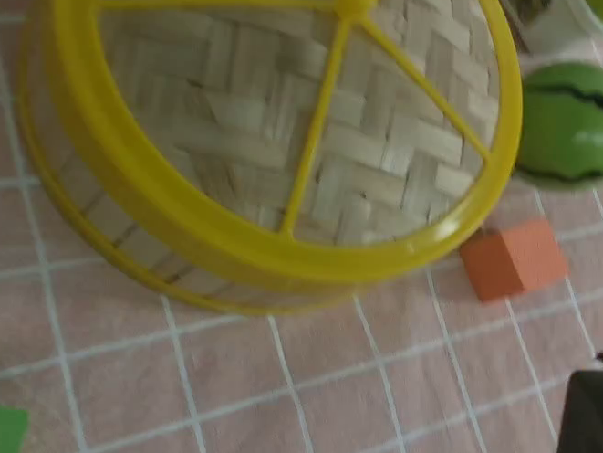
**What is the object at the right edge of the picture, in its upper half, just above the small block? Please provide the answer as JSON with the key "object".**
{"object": "green ball with dark stripes"}

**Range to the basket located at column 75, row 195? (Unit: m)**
0.333 m

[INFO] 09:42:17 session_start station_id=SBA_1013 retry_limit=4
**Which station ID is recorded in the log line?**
The recorded station ID is SBA_1013.

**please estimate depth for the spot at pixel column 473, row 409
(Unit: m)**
0.420 m

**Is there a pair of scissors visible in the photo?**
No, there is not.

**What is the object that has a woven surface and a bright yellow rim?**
It is a round woven basket.

